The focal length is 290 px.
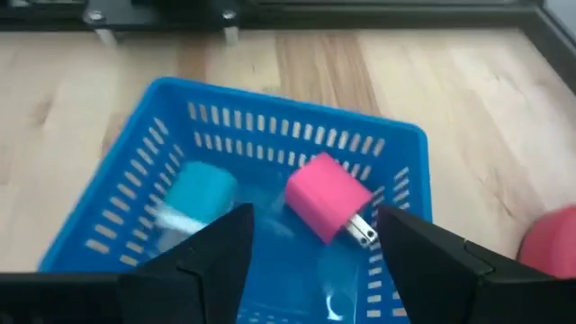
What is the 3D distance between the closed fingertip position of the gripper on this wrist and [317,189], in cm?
5.0

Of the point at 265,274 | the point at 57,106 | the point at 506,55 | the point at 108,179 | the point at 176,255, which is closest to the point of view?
the point at 176,255

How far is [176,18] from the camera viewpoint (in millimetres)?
239

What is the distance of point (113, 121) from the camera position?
214 millimetres

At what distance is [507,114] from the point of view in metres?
0.248

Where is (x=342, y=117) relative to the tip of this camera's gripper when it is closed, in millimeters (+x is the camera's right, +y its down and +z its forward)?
(18, -44, 49)

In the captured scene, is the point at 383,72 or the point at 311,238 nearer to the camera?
the point at 311,238

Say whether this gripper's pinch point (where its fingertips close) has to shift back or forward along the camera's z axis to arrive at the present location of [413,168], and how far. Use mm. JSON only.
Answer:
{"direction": "forward", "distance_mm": 40}

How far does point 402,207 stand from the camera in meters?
0.149

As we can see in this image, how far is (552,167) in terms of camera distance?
0.222 meters

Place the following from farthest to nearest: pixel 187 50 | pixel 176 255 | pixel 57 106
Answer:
1. pixel 187 50
2. pixel 57 106
3. pixel 176 255

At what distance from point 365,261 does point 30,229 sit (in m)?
0.197

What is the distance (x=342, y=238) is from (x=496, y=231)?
106 mm

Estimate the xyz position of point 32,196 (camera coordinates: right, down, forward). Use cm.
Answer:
(-16.0, 2.0, 18.1)

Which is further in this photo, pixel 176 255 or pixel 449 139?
pixel 449 139

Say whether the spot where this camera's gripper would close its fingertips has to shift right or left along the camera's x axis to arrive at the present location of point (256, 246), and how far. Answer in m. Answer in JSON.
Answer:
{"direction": "left", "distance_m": 0.030}

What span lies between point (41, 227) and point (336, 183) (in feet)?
0.575

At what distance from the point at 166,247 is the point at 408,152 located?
144 mm

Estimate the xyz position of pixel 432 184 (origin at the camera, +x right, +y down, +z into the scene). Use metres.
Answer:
(0.102, 0.014, 0.207)

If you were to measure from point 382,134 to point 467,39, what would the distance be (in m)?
0.221

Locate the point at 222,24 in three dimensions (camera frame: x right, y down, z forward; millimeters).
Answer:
(-56, -117, 244)

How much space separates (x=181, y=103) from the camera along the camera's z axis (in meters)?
0.168

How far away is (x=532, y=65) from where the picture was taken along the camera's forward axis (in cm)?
28.4

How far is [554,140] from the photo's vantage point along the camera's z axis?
23.6 cm

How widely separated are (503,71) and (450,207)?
0.559 ft

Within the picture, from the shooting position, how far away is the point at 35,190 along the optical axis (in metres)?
0.183
